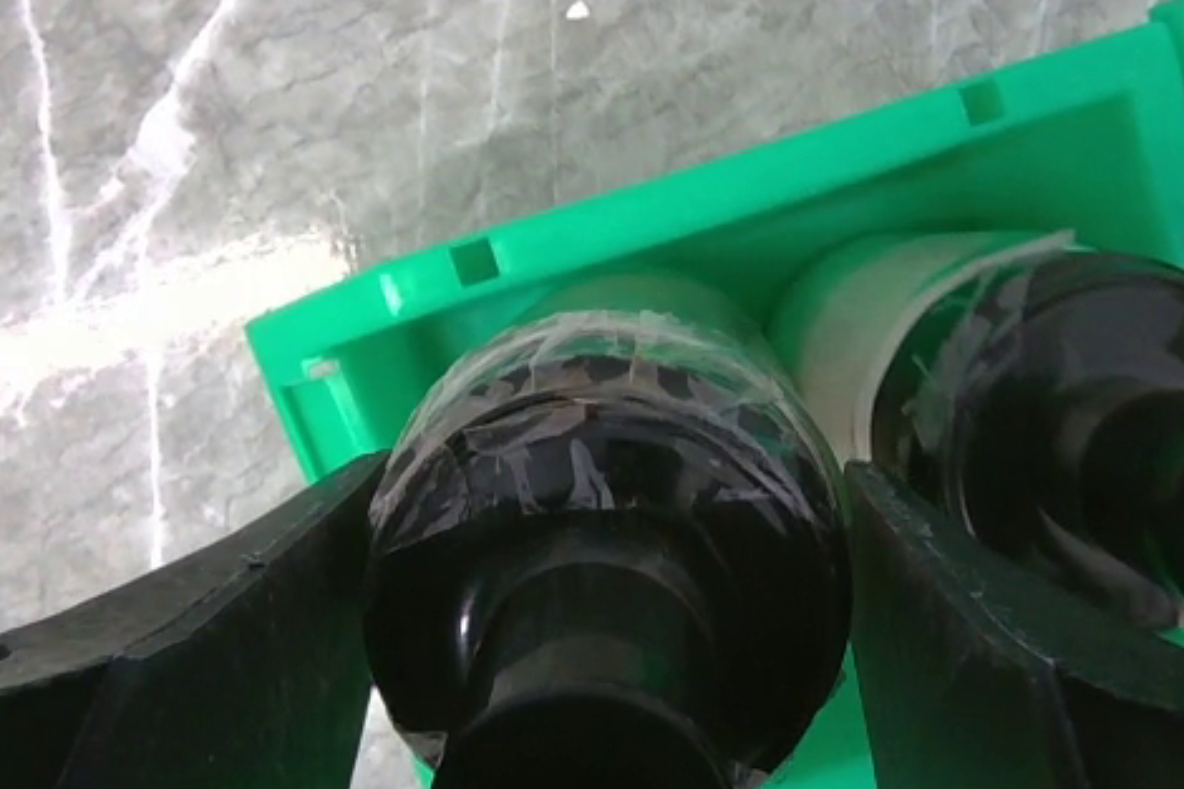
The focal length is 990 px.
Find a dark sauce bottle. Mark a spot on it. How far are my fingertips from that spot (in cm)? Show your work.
Where the fingertips would meet: at (615, 483), depth ≈ 14.9 cm
Dark sauce bottle: at (608, 492), depth ≈ 10.9 cm
Forward = object depth − fingertip depth = 10.9 − 14.9 = -4.0 cm
Right of the fingertips ≈ 0.1 cm
Down from the fingertips ≈ -0.4 cm
Distance = √(forward² + right² + down²) = √((-4.0)² + 0.1² + (-0.4)²) = 4.0 cm
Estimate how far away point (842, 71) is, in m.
0.241
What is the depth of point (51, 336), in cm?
23.6
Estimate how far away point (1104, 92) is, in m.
0.167
